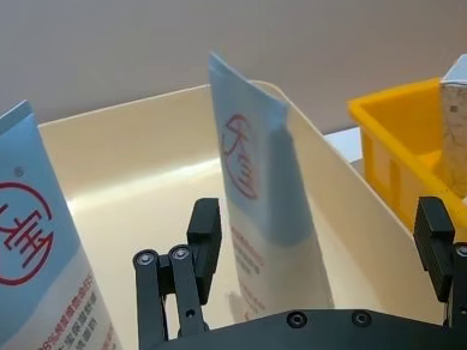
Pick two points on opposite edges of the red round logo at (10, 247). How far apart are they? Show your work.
Actual span ≈ 3.7 cm
Opposite edges: (10, 182), (10, 284)
Span in the image = 284 - 182 = 102 px
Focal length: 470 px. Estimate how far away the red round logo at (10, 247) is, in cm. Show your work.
Distance from the camera = focal length * actual span / span in the image = 470 * 3.7 / 102 = 17.0 cm
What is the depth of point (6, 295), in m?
0.165
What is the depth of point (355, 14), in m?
0.452
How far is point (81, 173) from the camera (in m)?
0.420
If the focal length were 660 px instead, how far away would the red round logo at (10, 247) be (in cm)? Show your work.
Distance from the camera = focal length * actual span / span in the image = 660 * 3.7 / 102 = 23.9 cm
